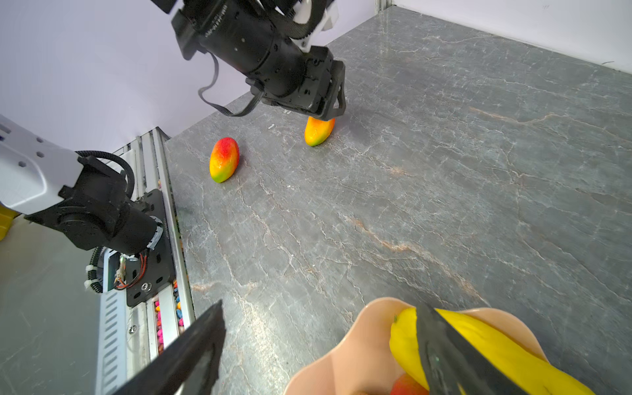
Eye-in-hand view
In a Cartesian frame with y pointing up over the image, would subtracting the y of the mango-like fruit at (224,155) from the y of the yellow fruit at (527,371) give a negative or positive number?
A: negative
B: positive
A: negative
After a 180-degree roll of the camera about its lens axis, is the yellow fruit at (527,371) pictured to the right or left of the mango-like fruit at (224,155)?
A: right
B: left
B: left
The arm must reach the yellow fruit at (527,371), starting from the mango-like fruit at (224,155); which direction across the image is that, left or right?
A: left
B: right
B: right
